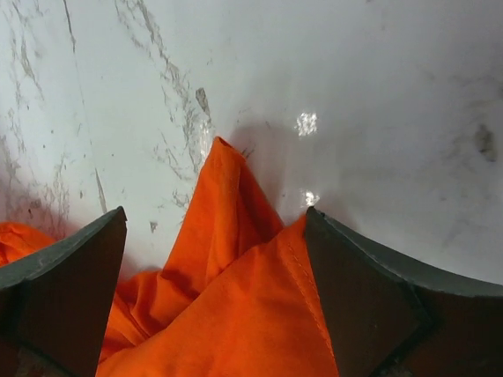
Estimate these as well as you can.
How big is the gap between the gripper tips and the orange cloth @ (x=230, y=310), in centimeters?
5.4 cm
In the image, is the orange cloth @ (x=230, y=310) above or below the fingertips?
below
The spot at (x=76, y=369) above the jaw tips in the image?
no
